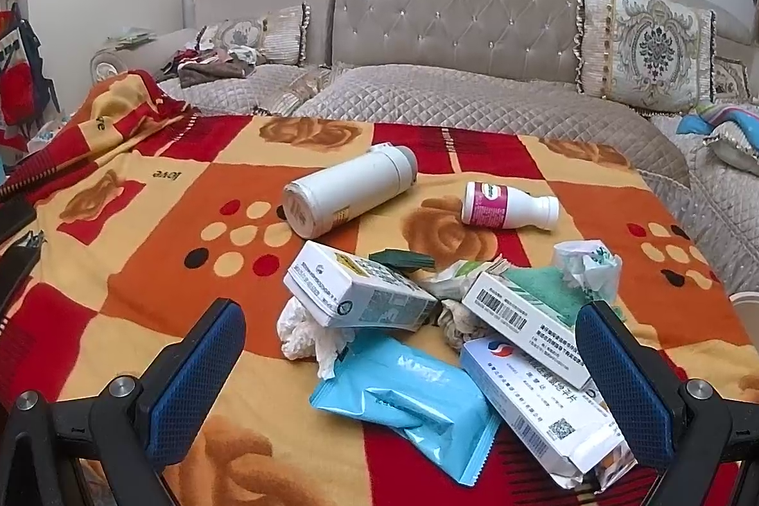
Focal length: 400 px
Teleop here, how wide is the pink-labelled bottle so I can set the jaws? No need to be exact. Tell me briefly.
Probably around 5cm.
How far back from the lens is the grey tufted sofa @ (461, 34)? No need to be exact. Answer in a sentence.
The depth is 161cm.
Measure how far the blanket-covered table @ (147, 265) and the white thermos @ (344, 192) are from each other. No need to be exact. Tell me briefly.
About 24cm.
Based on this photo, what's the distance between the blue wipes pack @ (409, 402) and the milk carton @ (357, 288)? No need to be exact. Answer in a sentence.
The distance is about 8cm.
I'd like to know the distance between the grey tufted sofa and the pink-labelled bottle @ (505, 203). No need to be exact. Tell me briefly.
About 138cm.
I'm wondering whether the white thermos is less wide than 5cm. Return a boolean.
False
